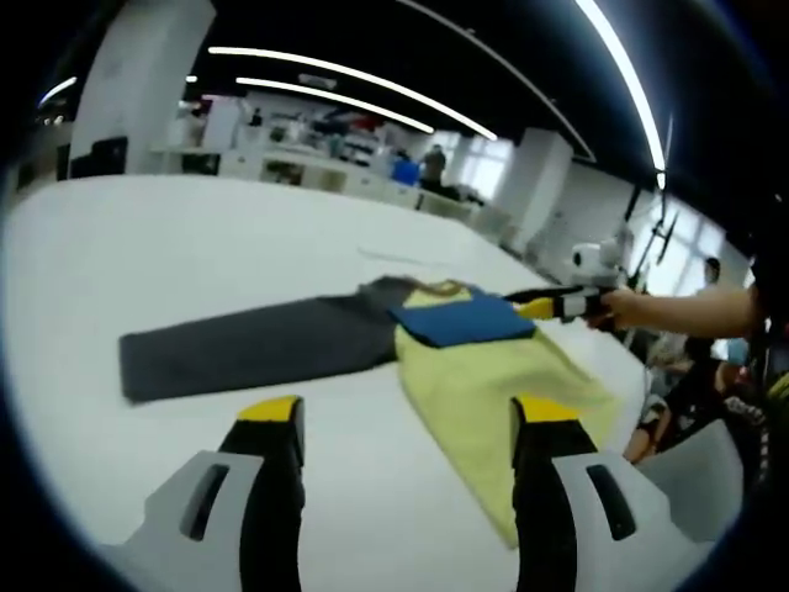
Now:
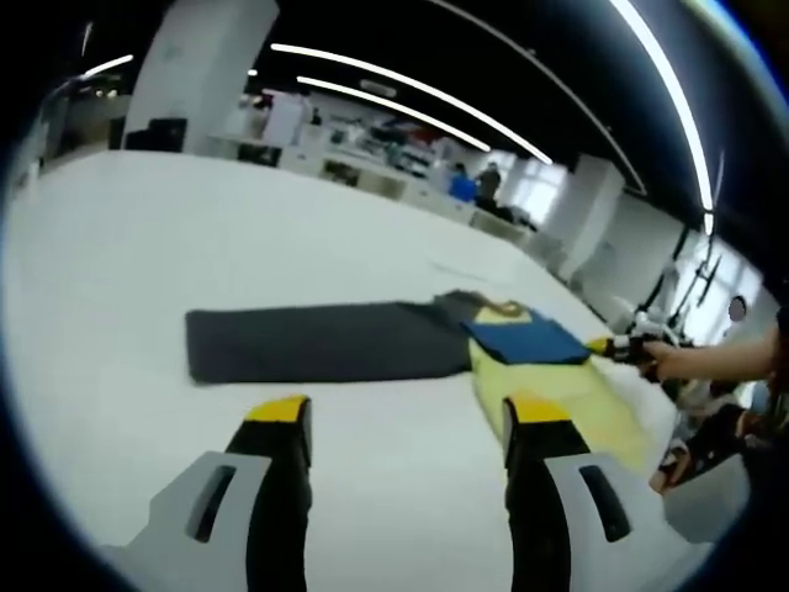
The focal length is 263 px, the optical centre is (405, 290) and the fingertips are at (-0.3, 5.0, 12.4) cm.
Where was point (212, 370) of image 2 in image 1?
[146, 388]
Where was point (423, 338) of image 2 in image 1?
[343, 331]
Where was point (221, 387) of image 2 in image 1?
[155, 404]
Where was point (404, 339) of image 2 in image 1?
[324, 335]
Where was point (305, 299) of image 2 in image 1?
[232, 305]
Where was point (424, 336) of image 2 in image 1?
[345, 329]
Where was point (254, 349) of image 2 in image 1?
[181, 363]
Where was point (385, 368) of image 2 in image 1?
[308, 367]
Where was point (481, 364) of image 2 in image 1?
[406, 351]
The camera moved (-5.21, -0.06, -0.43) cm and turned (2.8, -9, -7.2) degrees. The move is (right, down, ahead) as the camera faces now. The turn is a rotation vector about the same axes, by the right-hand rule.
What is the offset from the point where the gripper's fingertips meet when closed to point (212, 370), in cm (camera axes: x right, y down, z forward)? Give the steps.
Match in image 1: (146, 388)
Lens distortion: too large to triangulate
Estimated depth ~ 16.4 cm
Right of the camera ~ -15.7 cm
Down from the camera ~ 6.5 cm
From the fingertips = (right, down, depth) - fingertips = (-15.7, 6.5, 16.4) - (-0.3, 5.0, 12.4) = (-15.4, 1.5, 4.0) cm
Between the fingers? no
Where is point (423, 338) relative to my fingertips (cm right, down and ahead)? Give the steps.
Match in image 1: (343, 331)
Lens distortion: small
With the camera's turn undone = (343, 331) rotated by (-2.8, 9, 7.2) degrees = (380, 338)
Parallax in x = 380 - 423 = -43 px
Pixels from centre = 380 - 405 = -25 px
Depth = (focal length * move right - pixels from centre * move ahead) / parallax = (263 * (-5.21) - (-25) * (-0.43)) / (-43) = (-1370.23 - 10.75) / (-43) = -1380.98 / (-43) = 32.1 cm
Right of the camera = (x - centre x) * depth / focal length = (423 - 405) * 32.1 / 263 = 2.2 cm
Down from the camera = (y - centre y) * depth / focal length = (338 - 290) * 32.1 / 263 = 5.9 cm
From the fingertips = (right, down, depth) - fingertips = (2.2, 5.9, 32.1) - (-0.3, 5.0, 12.4) = (2.5, 0.9, 19.7) cm
Between the fingers? no
